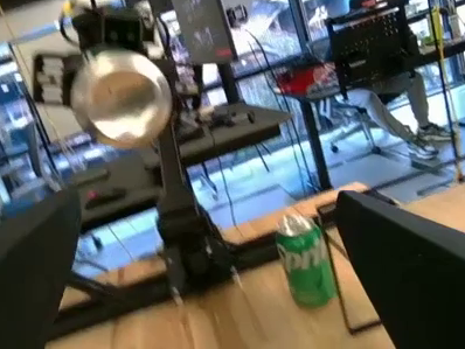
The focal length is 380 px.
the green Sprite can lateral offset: Right by 15 cm.
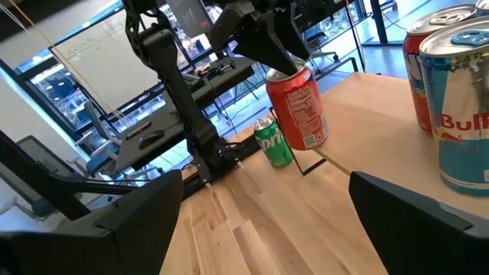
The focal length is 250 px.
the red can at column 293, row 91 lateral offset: Right by 4 cm.
